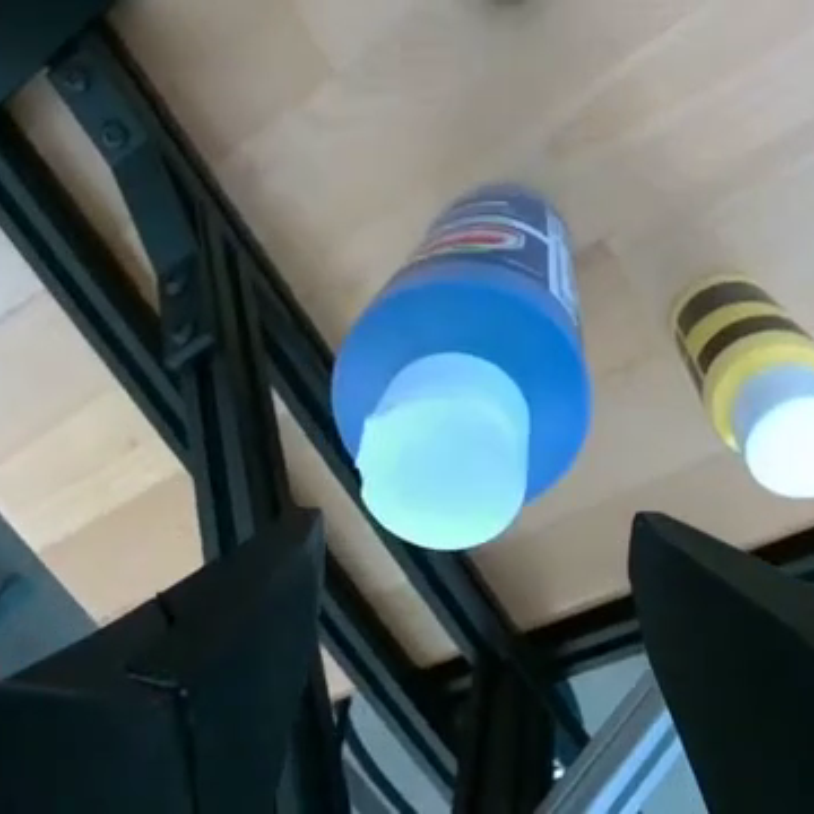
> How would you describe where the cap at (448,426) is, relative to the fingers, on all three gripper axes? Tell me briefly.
The move is 0.1 inches to the left, 0.5 inches up and 0.6 inches forward.
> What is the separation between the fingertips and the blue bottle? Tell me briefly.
Approximately 1.1 inches.
